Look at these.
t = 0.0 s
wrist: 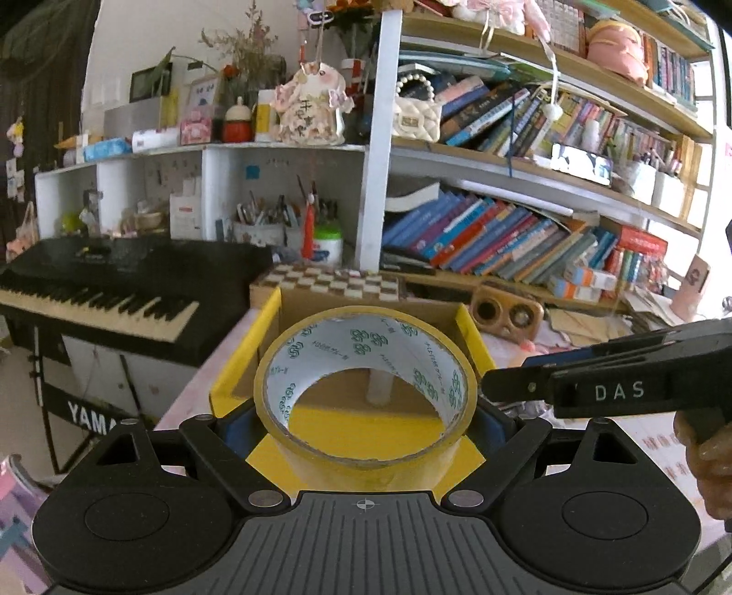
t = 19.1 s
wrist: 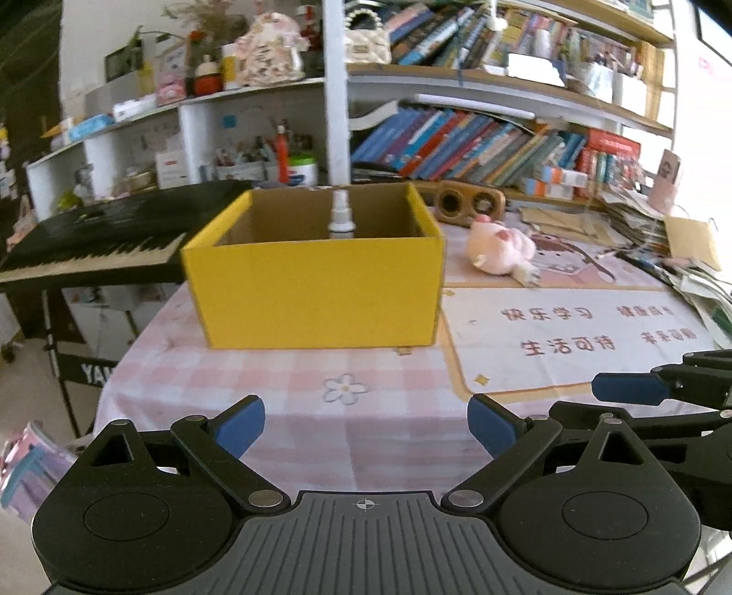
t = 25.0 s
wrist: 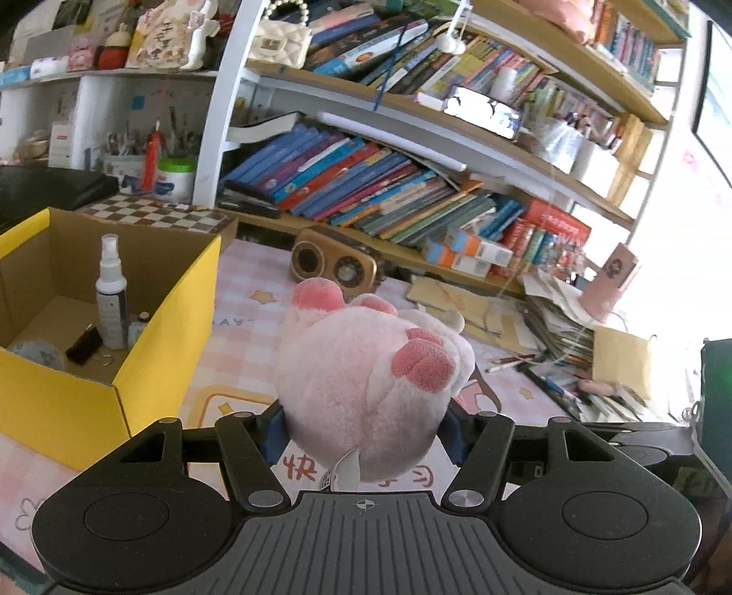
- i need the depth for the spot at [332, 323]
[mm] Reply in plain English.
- 114 mm, roughly.
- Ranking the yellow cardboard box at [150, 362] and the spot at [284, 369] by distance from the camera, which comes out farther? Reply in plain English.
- That would be the yellow cardboard box at [150, 362].
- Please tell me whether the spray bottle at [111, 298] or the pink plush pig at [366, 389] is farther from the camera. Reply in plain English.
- The spray bottle lies farther out.
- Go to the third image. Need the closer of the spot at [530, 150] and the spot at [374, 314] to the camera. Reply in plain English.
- That's the spot at [374, 314].
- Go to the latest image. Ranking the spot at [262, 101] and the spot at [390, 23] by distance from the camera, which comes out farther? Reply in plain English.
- The spot at [262, 101] is farther.
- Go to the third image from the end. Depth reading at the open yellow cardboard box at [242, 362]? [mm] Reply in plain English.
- 285 mm, roughly.
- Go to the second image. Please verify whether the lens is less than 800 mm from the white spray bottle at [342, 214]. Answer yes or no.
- yes
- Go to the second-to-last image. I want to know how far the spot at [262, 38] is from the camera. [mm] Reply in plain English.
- Roughly 526 mm from the viewpoint.
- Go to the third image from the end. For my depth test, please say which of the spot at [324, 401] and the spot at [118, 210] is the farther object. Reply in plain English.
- The spot at [118, 210] is further away.
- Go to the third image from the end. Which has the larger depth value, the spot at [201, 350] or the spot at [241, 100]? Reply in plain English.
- The more distant is the spot at [241, 100].
